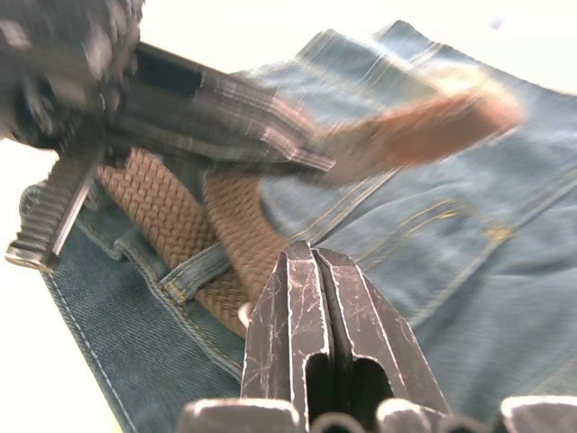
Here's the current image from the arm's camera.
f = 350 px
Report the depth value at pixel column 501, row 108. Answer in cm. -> Around 10.7 cm
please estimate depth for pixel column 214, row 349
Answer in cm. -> Around 14.1 cm
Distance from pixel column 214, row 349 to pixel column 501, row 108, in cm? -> Around 13.3 cm
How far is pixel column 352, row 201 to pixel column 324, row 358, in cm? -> Around 17.1 cm
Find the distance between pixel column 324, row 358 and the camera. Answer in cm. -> Around 5.9 cm
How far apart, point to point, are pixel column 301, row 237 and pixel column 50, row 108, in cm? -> Around 12.7 cm
